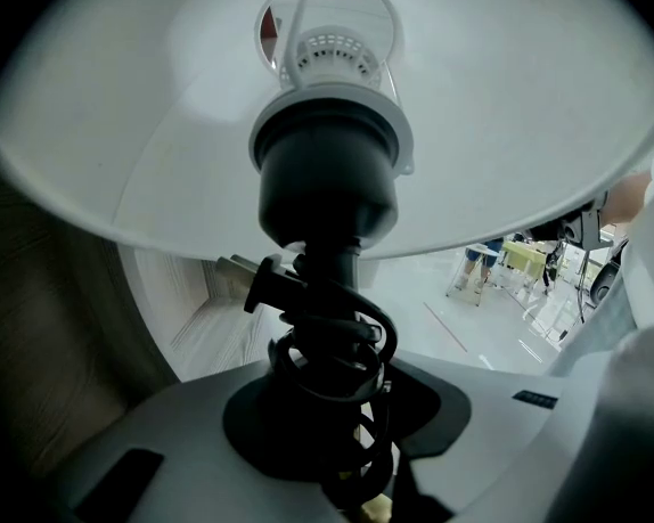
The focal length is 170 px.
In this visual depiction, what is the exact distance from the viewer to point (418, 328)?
4.147ft

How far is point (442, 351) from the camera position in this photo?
3.386ft

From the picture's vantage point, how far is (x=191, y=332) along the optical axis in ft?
0.90

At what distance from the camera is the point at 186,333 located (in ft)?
0.88

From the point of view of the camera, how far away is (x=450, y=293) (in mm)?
1743

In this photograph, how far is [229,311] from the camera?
1.140ft

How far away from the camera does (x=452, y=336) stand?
3.774 feet

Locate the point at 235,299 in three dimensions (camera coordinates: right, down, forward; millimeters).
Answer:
(-216, 87, 375)

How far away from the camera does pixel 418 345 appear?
1110mm

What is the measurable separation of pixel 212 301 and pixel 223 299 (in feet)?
0.09

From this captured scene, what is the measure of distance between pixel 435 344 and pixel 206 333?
1438 millimetres

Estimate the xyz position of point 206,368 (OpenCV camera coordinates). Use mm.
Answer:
(-193, 166, 215)

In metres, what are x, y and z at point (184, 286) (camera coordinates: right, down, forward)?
(-0.284, 0.047, 0.287)

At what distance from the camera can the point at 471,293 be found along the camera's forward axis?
173.7cm
